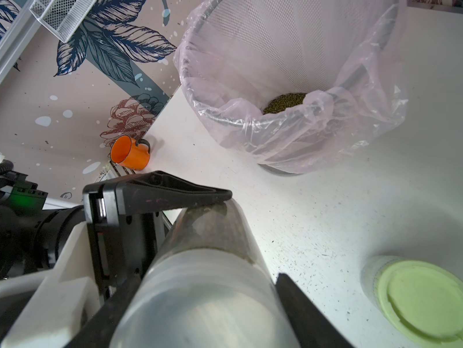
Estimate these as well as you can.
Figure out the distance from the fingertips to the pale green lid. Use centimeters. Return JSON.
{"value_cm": 27.3}
